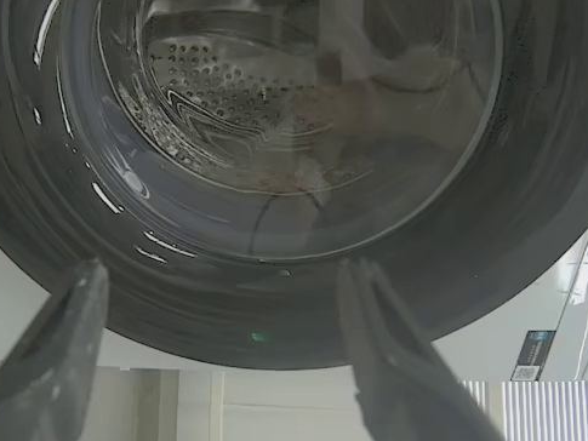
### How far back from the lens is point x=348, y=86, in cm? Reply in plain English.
The depth of point x=348, y=86 is 47 cm.

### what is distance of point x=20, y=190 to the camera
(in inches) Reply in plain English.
The range from the camera to point x=20, y=190 is 18 in.

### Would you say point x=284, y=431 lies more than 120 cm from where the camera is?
Yes

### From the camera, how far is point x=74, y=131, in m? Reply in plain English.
Point x=74, y=131 is at a depth of 0.45 m.

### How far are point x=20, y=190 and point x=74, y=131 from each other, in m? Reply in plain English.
The distance from point x=20, y=190 to point x=74, y=131 is 0.06 m.

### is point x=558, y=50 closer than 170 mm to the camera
No

